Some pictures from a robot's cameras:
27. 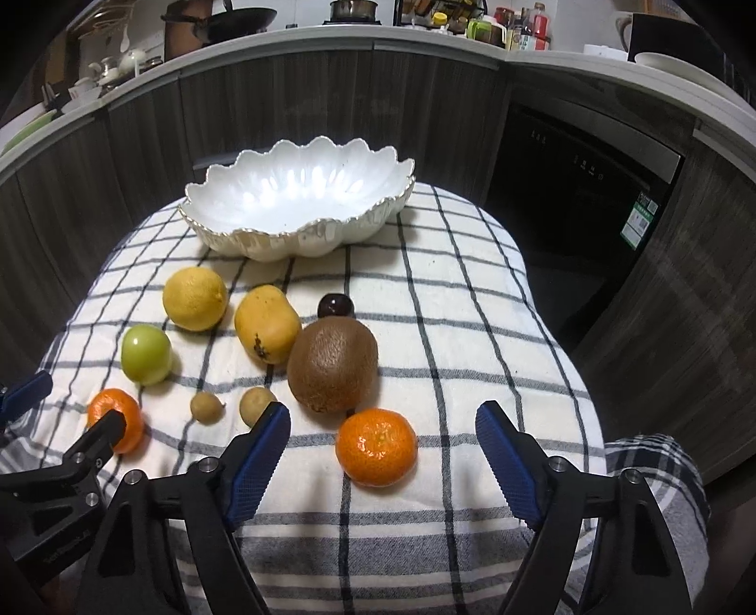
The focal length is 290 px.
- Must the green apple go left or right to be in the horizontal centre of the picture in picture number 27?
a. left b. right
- b
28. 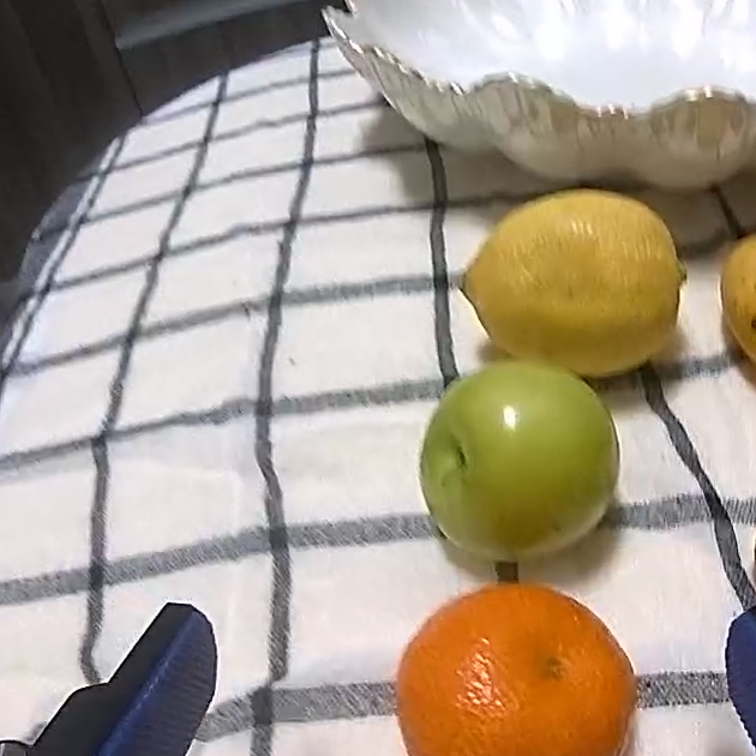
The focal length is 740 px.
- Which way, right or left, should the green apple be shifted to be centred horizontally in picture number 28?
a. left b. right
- a
